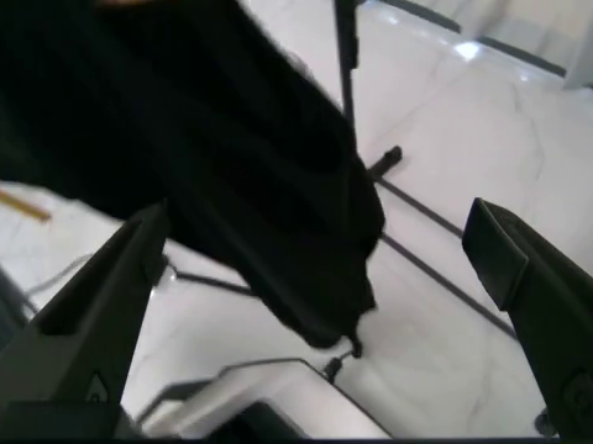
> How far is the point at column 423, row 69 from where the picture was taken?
148.8 centimeters
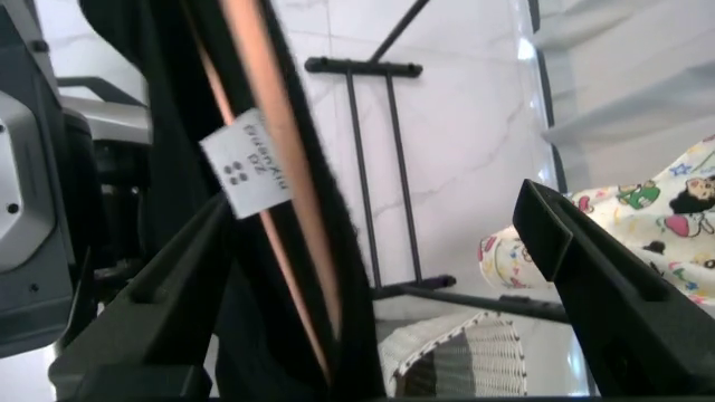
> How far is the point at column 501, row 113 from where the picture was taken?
140.2 centimeters
